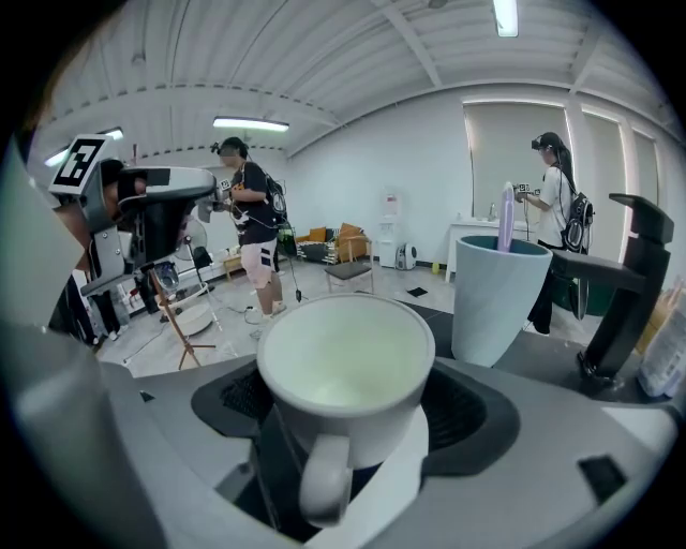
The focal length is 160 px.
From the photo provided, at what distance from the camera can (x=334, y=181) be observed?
340.1 centimetres

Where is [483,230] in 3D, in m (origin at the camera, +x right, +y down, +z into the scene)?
(1.659, -0.552, 1.569)

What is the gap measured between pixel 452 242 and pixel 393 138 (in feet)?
6.773

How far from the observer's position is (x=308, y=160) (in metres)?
3.617

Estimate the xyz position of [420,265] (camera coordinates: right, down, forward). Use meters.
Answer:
(1.378, -0.193, 2.834)

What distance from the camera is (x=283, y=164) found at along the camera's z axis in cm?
392.6

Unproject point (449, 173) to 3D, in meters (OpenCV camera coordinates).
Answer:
(1.580, -1.565, 1.984)

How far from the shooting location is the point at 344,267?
5.637 feet

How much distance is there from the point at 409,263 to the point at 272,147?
4.517 m

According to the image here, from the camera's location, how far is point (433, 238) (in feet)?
8.249

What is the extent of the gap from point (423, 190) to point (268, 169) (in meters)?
3.917

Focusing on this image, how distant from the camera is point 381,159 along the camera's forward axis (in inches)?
101.24

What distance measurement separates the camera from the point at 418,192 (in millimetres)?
2406

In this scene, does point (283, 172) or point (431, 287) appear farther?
point (283, 172)

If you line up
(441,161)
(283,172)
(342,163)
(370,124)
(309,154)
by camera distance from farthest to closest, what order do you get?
(283,172) → (309,154) → (342,163) → (370,124) → (441,161)

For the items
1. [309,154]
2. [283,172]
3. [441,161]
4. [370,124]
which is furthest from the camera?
[283,172]

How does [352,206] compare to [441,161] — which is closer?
[441,161]

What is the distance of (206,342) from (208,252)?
2995 millimetres

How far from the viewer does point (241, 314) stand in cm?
184.8

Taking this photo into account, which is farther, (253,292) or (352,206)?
(352,206)

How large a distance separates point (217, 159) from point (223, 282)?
2971mm

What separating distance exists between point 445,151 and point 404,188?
0.892m

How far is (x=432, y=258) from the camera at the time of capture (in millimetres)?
2638
